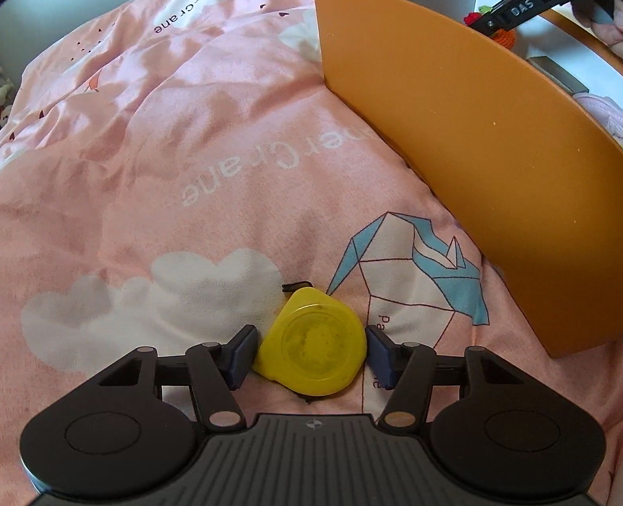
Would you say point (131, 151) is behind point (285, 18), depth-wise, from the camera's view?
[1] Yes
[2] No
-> 2
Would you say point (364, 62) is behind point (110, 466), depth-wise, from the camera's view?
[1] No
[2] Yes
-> 2
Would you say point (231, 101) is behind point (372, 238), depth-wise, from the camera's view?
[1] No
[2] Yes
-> 2
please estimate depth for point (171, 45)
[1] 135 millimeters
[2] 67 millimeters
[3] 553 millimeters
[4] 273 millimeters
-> 4
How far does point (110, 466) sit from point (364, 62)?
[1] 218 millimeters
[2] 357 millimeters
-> 1
